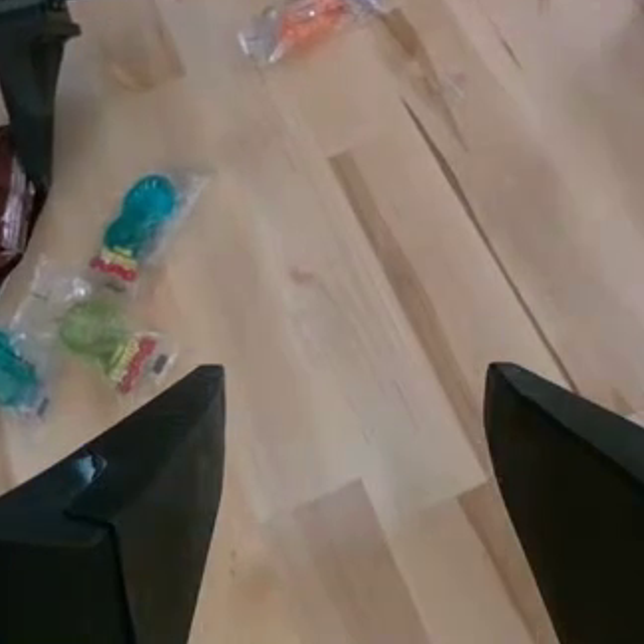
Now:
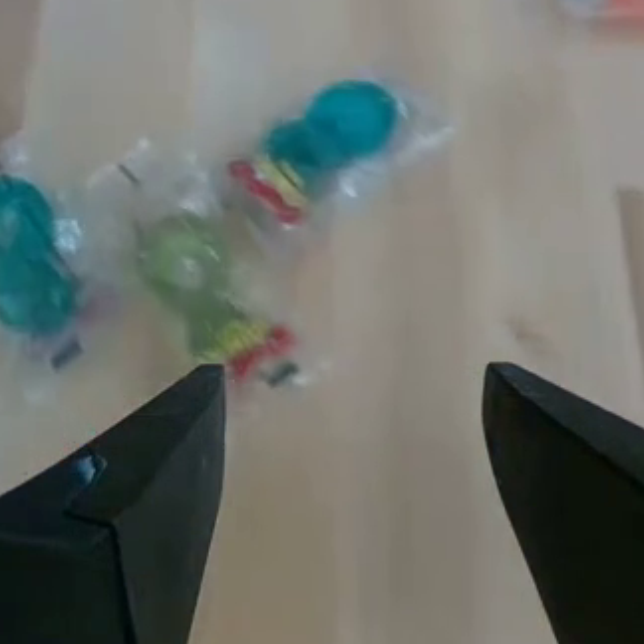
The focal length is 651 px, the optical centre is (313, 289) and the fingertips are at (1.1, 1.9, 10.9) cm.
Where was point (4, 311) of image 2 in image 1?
[1, 399]
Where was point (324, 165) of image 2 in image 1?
[142, 237]
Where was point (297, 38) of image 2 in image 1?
[104, 168]
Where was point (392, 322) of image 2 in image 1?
[214, 306]
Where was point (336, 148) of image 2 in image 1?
[146, 223]
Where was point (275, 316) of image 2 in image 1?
[141, 333]
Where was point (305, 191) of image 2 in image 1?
[134, 258]
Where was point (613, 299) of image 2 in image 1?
[347, 228]
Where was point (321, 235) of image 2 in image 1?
[155, 277]
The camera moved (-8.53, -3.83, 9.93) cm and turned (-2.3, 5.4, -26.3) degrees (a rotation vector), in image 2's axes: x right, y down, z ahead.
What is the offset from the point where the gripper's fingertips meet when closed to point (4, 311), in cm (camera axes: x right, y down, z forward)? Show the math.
Same point in image 1: (1, 399)
Lens distortion: small
Without the rotation = (1, 399) rotated by (2.3, -5.4, 26.3) degrees = (-88, 207)
Parallax in y = 207 - 311 = -104 px
Pixels from centre = 207 - 289 = -82 px
Depth = (focal length * move down - pixels from centre * move ahead) / parallax = (651 * (-3.83) - (-82) * 9.93) / (-104) = (-2493.33 - (-814.26)) / (-104) = -1679.07 / (-104) = 16.1 cm
Right of the camera = (x - centre x) * depth / focal length = (4 - 313) * 16.1 / 651 = -7.6 cm
Down from the camera = (y - centre y) * depth / focal length = (311 - 289) * 16.1 / 651 = 0.5 cm
Offset = (right, down, depth) - fingertips = (-7.6, 0.5, 16.1) - (1.1, 1.9, 10.9) = (-8.7, -1.4, 5.2) cm
Between the fingers? no
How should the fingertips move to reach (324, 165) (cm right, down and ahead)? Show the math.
Same point in image 1: (142, 237)
Lens distortion: small
Without the rotation = (142, 237) rotated by (2.3, -5.4, 26.3) degrees = (124, 123)
Parallax in x = 124 - 324 = -200 px
Pixels from centre = 124 - 313 = -189 px
Depth = (focal length * move right - pixels from centre * move ahead) / parallax = (651 * (-8.53) - (-189) * 9.93) / (-200) = (-5553.03 - (-1876.77)) / (-200) = -3676.26 / (-200) = 18.4 cm
Right of the camera = (x - centre x) * depth / focal length = (324 - 313) * 18.4 / 651 = 0.3 cm
Down from the camera = (y - centre y) * depth / focal length = (165 - 289) * 18.4 / 651 = -3.5 cm
Offset = (right, down, depth) - fingertips = (0.3, -3.5, 18.4) - (1.1, 1.9, 10.9) = (-0.8, -5.4, 7.5) cm
Between the fingers? no
